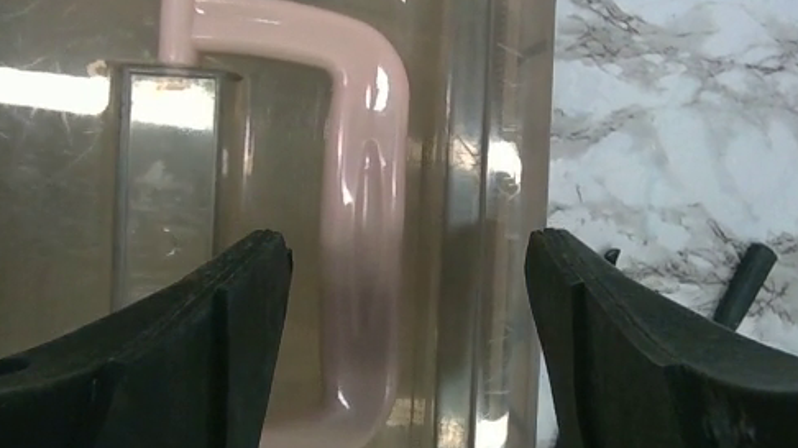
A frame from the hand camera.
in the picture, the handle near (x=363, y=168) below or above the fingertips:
Above
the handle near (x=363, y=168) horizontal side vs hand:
Left
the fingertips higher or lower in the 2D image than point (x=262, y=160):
Lower
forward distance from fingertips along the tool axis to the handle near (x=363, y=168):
20 mm
